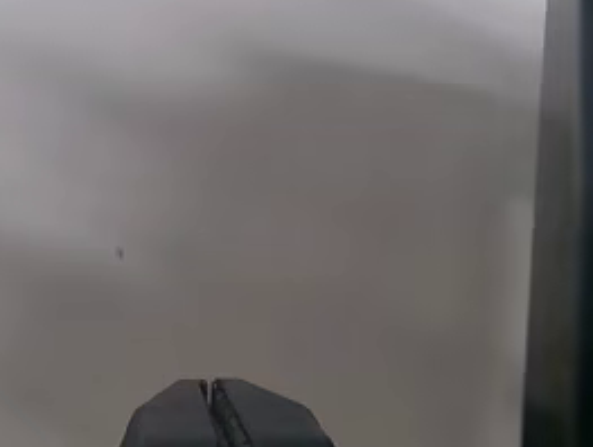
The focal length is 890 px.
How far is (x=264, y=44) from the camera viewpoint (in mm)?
210

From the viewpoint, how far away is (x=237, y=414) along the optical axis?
0.078 metres

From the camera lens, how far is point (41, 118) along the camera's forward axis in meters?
0.167

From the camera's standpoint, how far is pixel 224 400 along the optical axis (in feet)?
0.270

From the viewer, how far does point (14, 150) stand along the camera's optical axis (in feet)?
0.519

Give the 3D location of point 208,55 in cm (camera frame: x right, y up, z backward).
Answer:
(-2.0, 3.6, -20.0)

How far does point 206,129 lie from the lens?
7.07 inches

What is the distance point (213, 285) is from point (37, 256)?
2.9cm

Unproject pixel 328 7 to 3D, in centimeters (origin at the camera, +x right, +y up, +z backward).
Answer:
(0.7, 5.2, -23.0)

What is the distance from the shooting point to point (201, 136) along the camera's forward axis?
17.7 centimetres

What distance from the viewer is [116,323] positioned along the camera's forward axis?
5.35 inches

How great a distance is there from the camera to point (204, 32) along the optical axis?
0.675 ft

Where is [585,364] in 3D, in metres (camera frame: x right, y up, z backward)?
(0.024, -0.012, -0.079)
